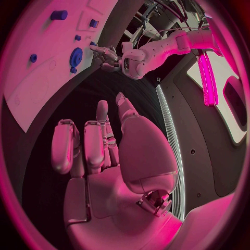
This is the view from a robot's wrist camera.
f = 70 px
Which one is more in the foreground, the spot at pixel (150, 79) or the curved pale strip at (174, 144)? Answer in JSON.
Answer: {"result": "curved pale strip at (174, 144)"}
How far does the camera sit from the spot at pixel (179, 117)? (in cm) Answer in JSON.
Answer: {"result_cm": 132.6}
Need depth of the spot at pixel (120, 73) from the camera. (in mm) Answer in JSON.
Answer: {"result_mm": 1369}
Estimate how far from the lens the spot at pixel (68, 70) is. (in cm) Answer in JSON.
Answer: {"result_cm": 17.7}
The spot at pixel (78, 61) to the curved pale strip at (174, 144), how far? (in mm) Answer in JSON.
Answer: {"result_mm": 1651}
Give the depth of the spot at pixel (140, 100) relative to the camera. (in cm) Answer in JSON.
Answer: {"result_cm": 134.0}
